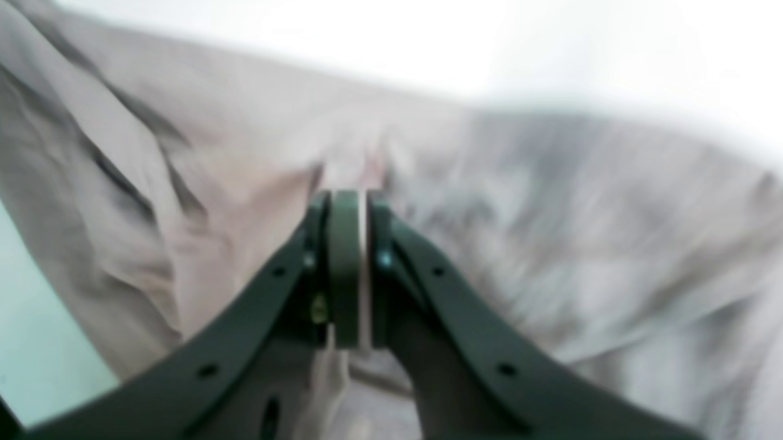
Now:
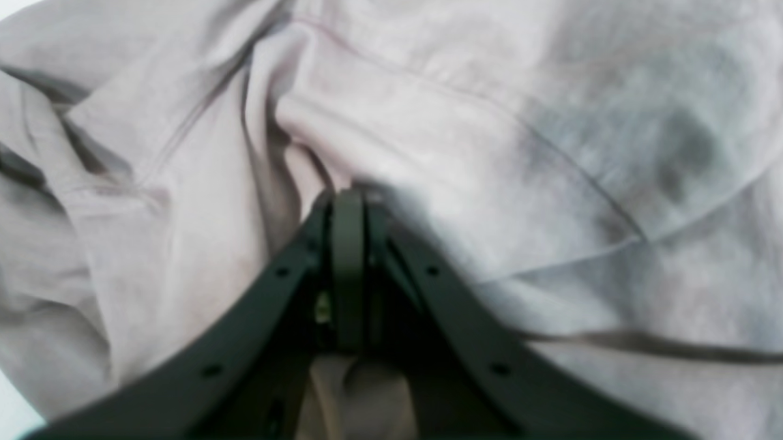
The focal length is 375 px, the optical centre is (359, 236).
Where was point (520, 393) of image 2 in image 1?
on the gripper
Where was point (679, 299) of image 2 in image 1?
out of view
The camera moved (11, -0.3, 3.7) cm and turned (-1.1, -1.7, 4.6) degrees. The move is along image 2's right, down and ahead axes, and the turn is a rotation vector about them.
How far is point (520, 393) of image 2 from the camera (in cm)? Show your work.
Same point in image 1: it moves with the camera, so can't triangulate
Depth ≈ 5.3 cm
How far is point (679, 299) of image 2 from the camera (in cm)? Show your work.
Same point in image 1: out of view, so can't triangulate
Depth ≈ 10.0 cm
